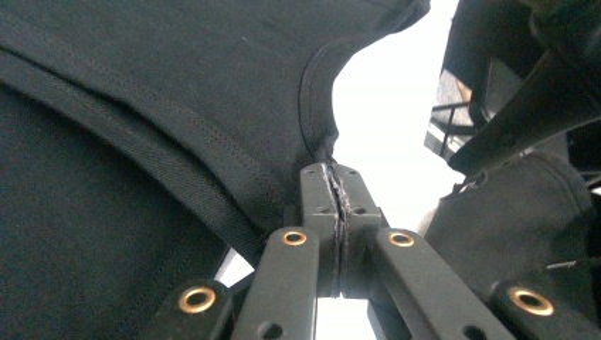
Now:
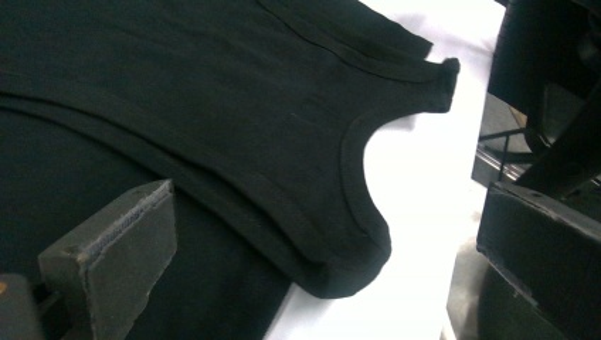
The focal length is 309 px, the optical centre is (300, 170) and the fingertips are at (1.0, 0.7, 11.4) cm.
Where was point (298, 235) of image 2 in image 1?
[239, 181]
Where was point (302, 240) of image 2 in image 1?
[245, 186]
